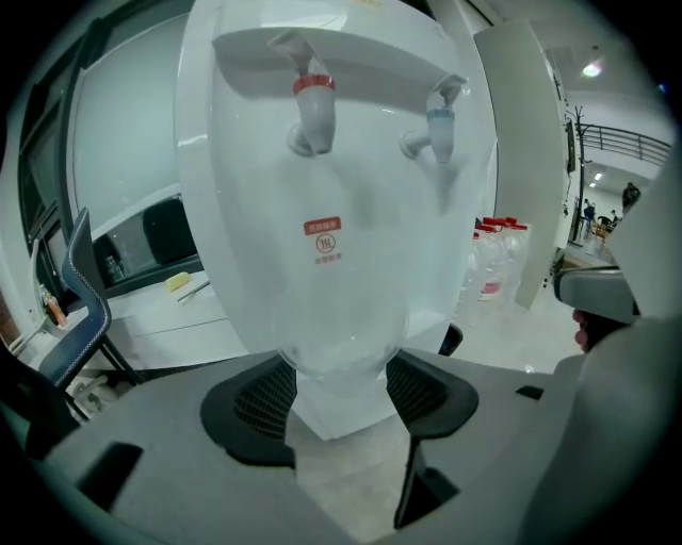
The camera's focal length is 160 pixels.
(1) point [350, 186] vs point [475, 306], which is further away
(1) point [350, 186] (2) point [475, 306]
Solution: (2)
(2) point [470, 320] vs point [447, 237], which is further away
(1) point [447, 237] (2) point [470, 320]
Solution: (2)
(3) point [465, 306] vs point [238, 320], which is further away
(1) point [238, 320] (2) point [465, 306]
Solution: (2)
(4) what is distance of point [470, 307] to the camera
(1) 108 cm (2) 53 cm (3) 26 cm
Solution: (2)
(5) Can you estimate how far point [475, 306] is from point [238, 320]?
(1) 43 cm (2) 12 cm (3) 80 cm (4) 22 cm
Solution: (3)
